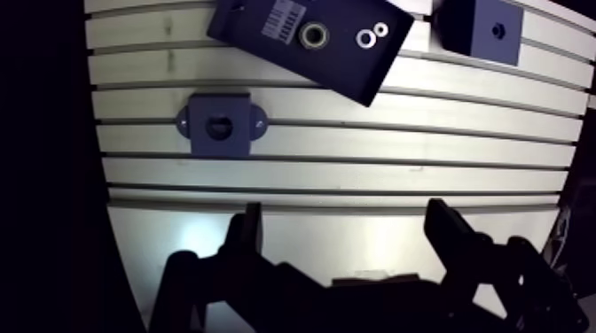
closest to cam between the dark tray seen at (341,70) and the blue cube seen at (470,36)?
That's the blue cube.
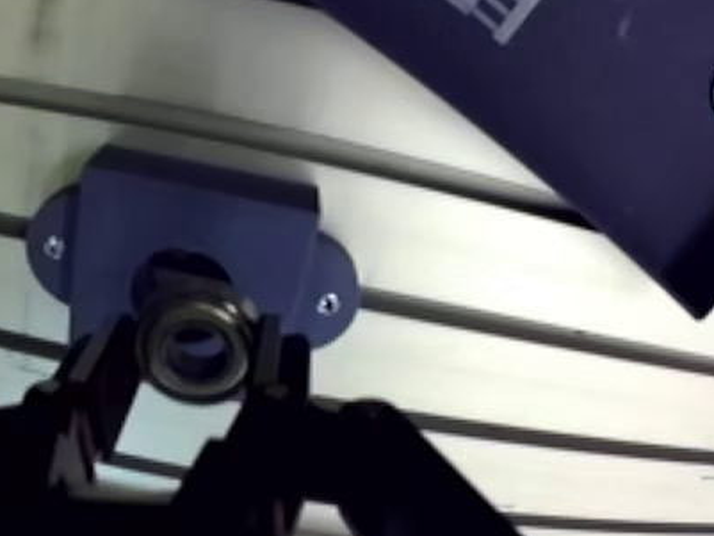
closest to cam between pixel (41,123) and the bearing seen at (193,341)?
That's the bearing seen at (193,341).
